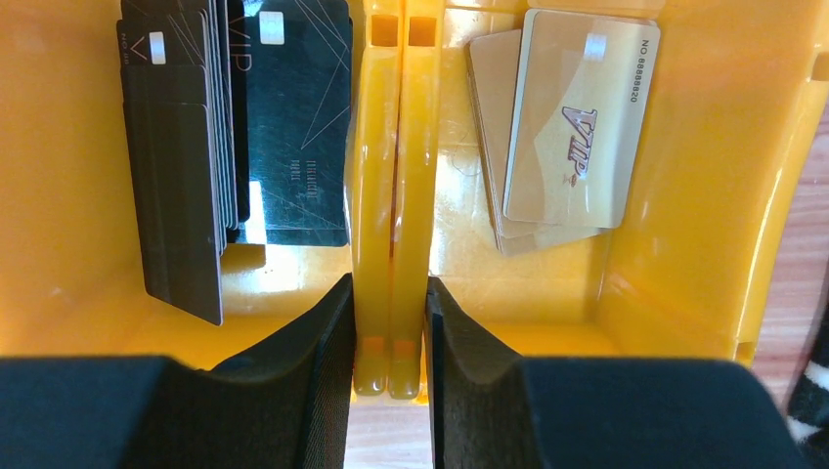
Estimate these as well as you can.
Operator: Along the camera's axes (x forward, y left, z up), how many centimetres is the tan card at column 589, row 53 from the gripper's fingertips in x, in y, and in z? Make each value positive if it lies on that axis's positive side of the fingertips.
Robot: (3.6, -8.5, 9.9)
